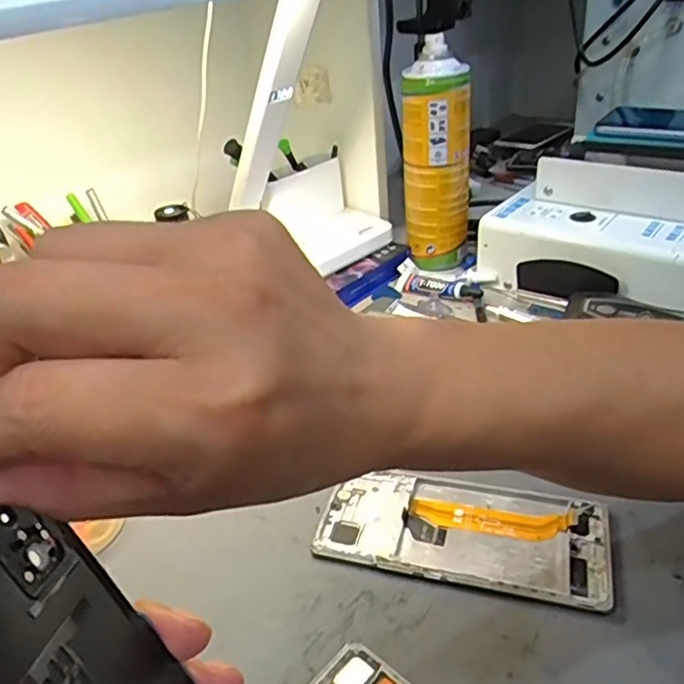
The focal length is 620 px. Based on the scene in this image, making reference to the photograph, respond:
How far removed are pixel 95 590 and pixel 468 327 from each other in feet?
0.463

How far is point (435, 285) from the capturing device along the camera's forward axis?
60.9 cm

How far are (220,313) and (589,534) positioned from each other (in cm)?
28.9

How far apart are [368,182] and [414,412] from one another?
1.777 feet

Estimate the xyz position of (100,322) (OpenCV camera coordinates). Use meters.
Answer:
(-0.050, -0.004, 0.126)

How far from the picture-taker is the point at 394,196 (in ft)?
2.362

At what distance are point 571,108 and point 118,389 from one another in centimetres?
113.9

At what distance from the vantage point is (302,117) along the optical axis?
0.702m

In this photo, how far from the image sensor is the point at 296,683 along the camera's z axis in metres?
0.289

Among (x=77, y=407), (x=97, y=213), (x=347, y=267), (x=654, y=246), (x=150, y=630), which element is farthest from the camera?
(x=347, y=267)

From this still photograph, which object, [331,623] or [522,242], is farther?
[522,242]

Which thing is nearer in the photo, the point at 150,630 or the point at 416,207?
the point at 150,630

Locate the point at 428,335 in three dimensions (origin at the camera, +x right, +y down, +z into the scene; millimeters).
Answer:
(28, -2, 199)

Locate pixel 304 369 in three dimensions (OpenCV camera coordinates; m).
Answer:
(-0.009, 0.006, 0.141)

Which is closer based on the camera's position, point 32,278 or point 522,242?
point 32,278

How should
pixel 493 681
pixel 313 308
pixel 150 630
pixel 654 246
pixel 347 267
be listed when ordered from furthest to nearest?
pixel 347 267 > pixel 654 246 > pixel 493 681 > pixel 150 630 > pixel 313 308

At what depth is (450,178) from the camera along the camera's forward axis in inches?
24.10

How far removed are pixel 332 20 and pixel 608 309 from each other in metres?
0.403

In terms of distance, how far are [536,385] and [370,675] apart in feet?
0.550

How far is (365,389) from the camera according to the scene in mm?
171

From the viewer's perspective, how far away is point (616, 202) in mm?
566

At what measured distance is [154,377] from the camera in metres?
0.126

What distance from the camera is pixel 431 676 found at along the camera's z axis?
0.286m
